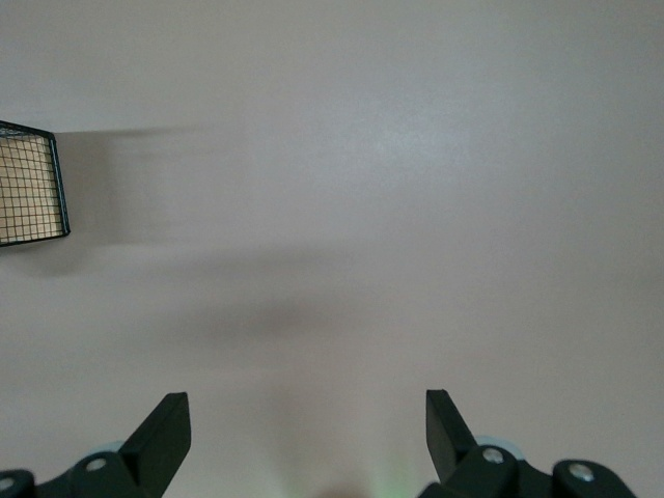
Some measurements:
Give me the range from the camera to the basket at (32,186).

About 23.0 inches from the camera.

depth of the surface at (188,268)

24.9 inches or so.

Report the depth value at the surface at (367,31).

Approximately 22.7 inches.

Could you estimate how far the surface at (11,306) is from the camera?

Depth: 25.4 inches.

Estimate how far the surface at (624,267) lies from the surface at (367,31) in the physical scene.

Roughly 21.0 inches in a straight line.

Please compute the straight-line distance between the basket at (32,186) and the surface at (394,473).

About 28.9 inches, straight-line.

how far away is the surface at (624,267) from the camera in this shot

Maybe 24.6 inches.

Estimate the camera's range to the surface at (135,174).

That's 24.1 inches.

